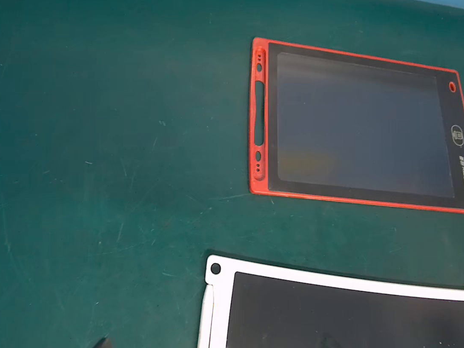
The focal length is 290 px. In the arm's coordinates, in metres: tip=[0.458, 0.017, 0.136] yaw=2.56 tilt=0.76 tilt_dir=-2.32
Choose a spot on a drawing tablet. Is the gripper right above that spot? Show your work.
Drawing tablet: at (359, 125)
Where the gripper would land: (189, 299)
Gap right in the picture ≈ 0.158 m
Gap up in the picture ≈ 0.140 m
Picture right, in the arm's axes = (cos(yaw), sin(yaw)) = (cos(2.56), sin(2.56)) = (-0.836, 0.549)
Picture up, in the arm's axes = (-sin(yaw), cos(yaw)) = (-0.549, -0.836)
Move = gap right * picture right + gap up * picture up = 0.158 * (-0.836, 0.549) + 0.140 * (-0.549, -0.836) = (-0.209, -0.030) m
Target = tip + move = (0.458, 0.017) + (-0.209, -0.030) = (0.249, -0.013) m
Length of the move = sqrt((-0.209)^2 + (-0.030)^2) = 0.211 m
Lined up (within 0.02 m)? 0.211 >= 0.02, so no
